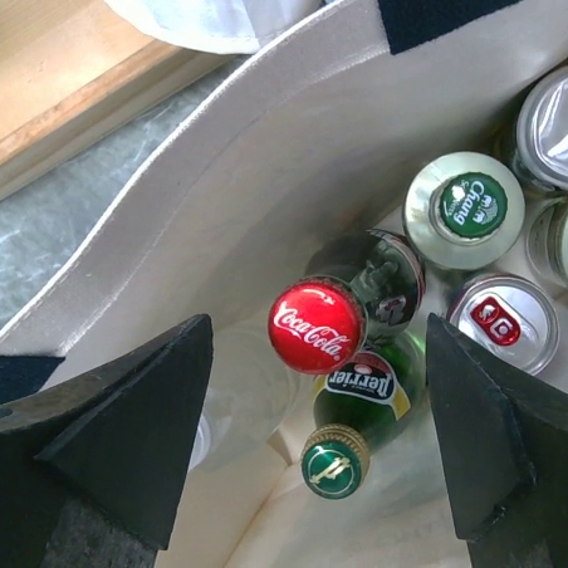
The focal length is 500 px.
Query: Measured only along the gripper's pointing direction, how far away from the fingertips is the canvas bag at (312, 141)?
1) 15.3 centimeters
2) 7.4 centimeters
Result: 2
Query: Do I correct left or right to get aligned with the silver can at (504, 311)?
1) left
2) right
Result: 2
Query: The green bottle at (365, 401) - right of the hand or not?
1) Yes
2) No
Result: 1
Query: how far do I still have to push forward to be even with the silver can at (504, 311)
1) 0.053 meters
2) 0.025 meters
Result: 1
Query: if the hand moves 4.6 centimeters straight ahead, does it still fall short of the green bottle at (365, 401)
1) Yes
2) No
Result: 2
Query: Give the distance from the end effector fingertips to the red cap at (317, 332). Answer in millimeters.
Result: 12 millimeters
